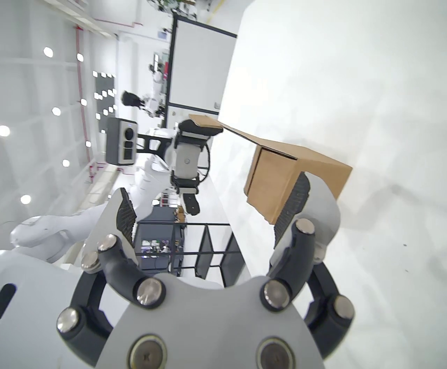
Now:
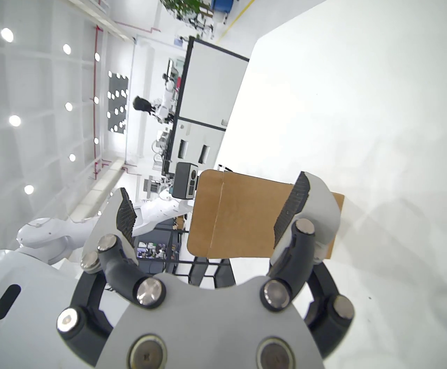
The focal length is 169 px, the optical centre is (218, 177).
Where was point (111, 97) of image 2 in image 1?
[99, 97]
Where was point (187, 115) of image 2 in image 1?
[177, 101]
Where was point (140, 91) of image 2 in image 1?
[128, 87]
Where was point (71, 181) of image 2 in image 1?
[67, 187]
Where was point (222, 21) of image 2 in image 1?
[206, 8]
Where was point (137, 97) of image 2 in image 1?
[125, 92]
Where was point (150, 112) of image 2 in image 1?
[139, 107]
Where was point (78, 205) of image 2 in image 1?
[77, 210]
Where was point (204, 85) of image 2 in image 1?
[192, 67]
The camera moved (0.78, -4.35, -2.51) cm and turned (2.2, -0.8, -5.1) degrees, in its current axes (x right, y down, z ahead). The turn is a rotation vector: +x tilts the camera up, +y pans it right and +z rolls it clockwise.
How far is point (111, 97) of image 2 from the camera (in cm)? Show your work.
In image 1: (99, 97)
Lens distortion: small
Corrected for the turn = (99, 97) rotated by (-2.2, 0.8, 5.1) degrees = (112, 96)
Disparity in x = 112 - 111 = 1 px, too small to triangulate
Depth by eye ~ 557.1 cm
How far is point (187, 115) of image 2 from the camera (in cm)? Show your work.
In image 1: (177, 101)
Lens distortion: small
Corrected for the turn = (177, 101) rotated by (-2.2, 0.8, 5.1) degrees = (187, 106)
Disparity in y = 106 - 115 = -9 px, too small to triangulate
Depth by eye ~ 88.9 cm
